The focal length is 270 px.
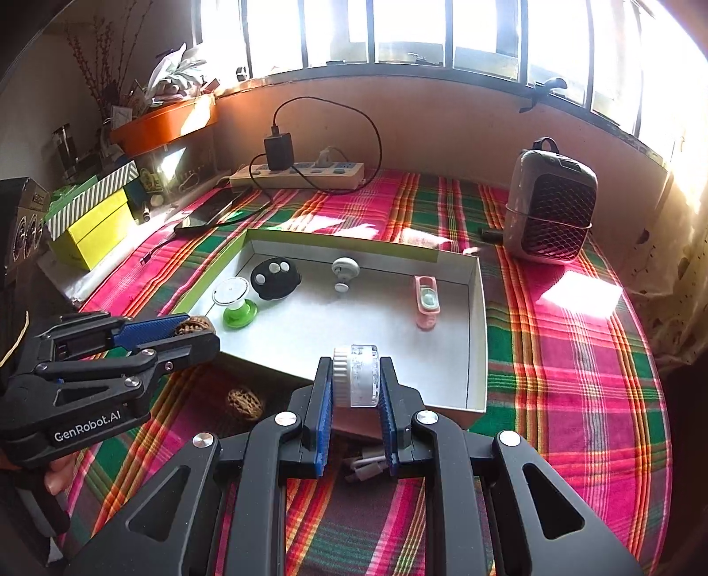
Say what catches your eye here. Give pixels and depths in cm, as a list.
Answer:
- small white capped jar [357,375]: 10.2 cm
- grey speaker [551,202]: 21.7 cm
- power strip [283,179]: 43.8 cm
- plaid cloth [575,355]: 18.5 cm

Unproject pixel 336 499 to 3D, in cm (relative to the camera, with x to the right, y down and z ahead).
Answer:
(-0.9, 12.1, 13.1)

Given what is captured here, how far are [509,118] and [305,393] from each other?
1.704 ft

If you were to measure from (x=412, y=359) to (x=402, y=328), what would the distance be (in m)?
0.030

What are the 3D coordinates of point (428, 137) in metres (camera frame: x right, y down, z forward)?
(0.141, -0.296, 0.430)

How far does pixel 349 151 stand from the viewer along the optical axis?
495 millimetres

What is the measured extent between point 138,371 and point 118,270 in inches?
14.20

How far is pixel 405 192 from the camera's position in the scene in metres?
0.414

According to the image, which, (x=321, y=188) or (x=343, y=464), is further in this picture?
(x=321, y=188)

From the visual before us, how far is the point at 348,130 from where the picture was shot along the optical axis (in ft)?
1.528

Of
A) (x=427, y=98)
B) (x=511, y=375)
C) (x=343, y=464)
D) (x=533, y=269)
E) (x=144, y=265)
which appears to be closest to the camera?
(x=343, y=464)

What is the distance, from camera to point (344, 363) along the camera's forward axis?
0.345 feet

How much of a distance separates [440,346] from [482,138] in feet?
1.350

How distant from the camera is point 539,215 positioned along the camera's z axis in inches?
9.05

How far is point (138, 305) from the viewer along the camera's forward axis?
0.254 meters

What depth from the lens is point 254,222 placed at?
0.361 m

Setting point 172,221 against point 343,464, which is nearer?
point 343,464

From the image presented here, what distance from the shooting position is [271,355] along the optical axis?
0.205m
